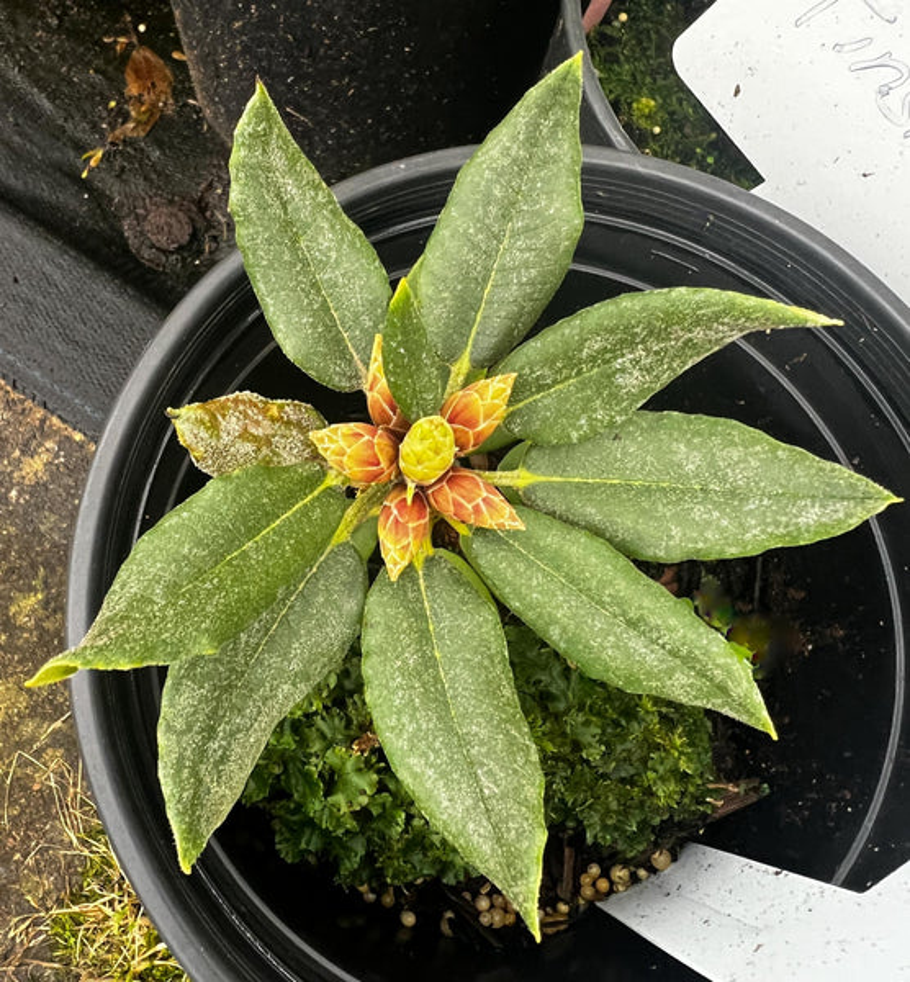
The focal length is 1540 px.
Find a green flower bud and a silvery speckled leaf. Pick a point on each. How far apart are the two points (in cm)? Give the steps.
Green flower bud: at (427, 450), depth ≈ 29.4 cm
Silvery speckled leaf: at (457, 722), depth ≈ 30.5 cm
Difference across the image ≈ 5.4 cm
Depth difference = 30.5 − 29.4 = 1.1 cm
Total distance = √(difference across the image² + depth difference²) = √(5.4² + 1.1²) = 5.5 cm
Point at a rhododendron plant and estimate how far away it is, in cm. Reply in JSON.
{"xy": [452, 496], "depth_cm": 31.0}
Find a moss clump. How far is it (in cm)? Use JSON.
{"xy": [572, 740], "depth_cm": 38.7}
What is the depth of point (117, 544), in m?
0.346
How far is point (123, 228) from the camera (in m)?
0.517
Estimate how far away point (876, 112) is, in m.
0.378
